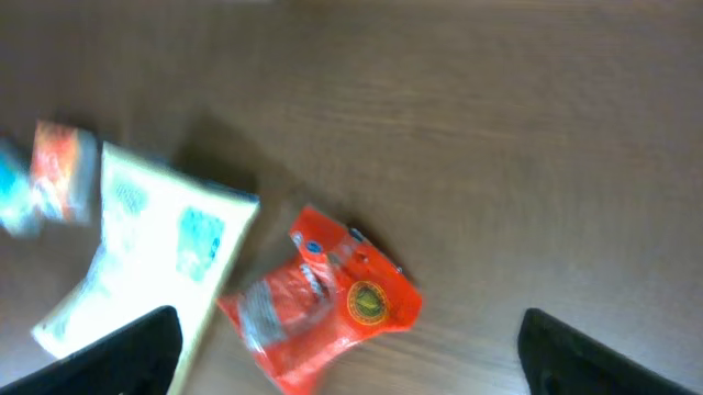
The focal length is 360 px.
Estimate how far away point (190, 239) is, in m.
0.283
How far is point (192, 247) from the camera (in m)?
0.284
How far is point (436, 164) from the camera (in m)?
0.271
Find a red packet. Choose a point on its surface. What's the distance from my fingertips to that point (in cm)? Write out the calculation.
Where the fingertips would meet: at (347, 327), depth ≈ 9.5 cm
Red packet: at (337, 297), depth ≈ 24.2 cm
Ahead = object depth - fingertip depth = 24.2 - 9.5 = 14.7 cm
Right of the fingertips ≈ -0.7 cm
Down from the fingertips ≈ 3.4 cm
Straight-line distance = sqrt(ahead^2 + right^2 + down^2) = sqrt(14.7^2 + (-0.7)^2 + 3.4^2) = 15.1 cm
